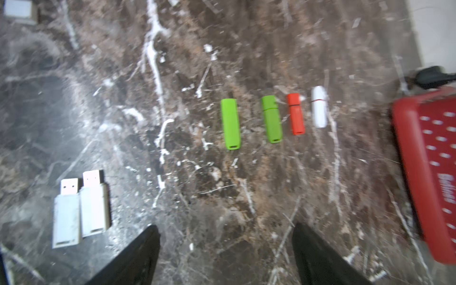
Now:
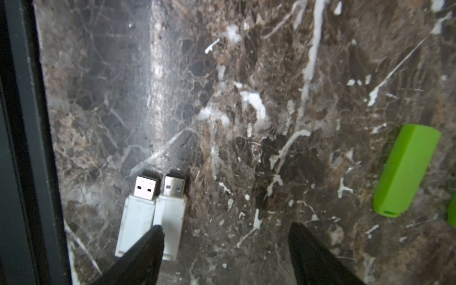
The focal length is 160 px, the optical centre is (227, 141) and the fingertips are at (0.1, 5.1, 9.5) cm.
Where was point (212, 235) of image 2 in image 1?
[132, 205]
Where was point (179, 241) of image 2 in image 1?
[106, 216]
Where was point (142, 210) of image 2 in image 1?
[70, 202]
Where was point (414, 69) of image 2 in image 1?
[212, 76]
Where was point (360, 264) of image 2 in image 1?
[239, 186]
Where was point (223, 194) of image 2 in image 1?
[131, 173]
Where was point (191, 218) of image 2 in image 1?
[113, 198]
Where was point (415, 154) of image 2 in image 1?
[228, 112]
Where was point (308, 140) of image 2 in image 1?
[173, 124]
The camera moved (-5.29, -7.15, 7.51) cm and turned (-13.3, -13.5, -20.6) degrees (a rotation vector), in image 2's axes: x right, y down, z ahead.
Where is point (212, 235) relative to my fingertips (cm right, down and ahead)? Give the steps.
Match in image 1: (132, 205)
Lens distortion: small
With the camera's turn undone = (132, 205) rotated by (13.3, 13.5, 20.6) degrees = (172, 136)
Disparity in y = 136 − 235 = -99 px
Pixels from centre = 136 − 141 = -5 px
Depth = (focal length × move down − pixels from centre × move ahead) ÷ disparity = (160 × (-7.15) − (-5) × 7.51) ÷ (-99) = (-1144 − (-37.55)) ÷ (-99) = -1106.45 ÷ (-99) = 11.2 cm
Right of the camera ≈ -1.0 cm
Down from the camera ≈ 6.2 cm
From the fingertips = (right, down, depth) − fingertips = (-1.0, 6.2, 11.2) − (0.1, 5.1, 9.5) = (-1.1, 1.1, 1.7) cm
Would the fingertips close on that exact spot? maybe
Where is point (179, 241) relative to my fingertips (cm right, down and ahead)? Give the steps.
Match in image 1: (106, 216)
Lens distortion: small
With the camera's turn undone = (106, 216) rotated by (13.3, 13.5, 20.6) degrees = (152, 136)
Disparity in y = 136 − 241 = -105 px
Pixels from centre = 136 − 141 = -5 px
Depth = (focal length × move down − pixels from centre × move ahead) ÷ disparity = (160 × (-7.15) − (-5) × 7.51) ÷ (-105) = (-1144 − (-37.55)) ÷ (-105) = -1106.45 ÷ (-105) = 10.5 cm
Right of the camera ≈ -3.2 cm
Down from the camera ≈ 6.1 cm
From the fingertips = (right, down, depth) − fingertips = (-3.2, 6.1, 10.5) − (0.1, 5.1, 9.5) = (-3.3, 1.0, 1.0) cm
Would the fingertips close on that exact spot? maybe
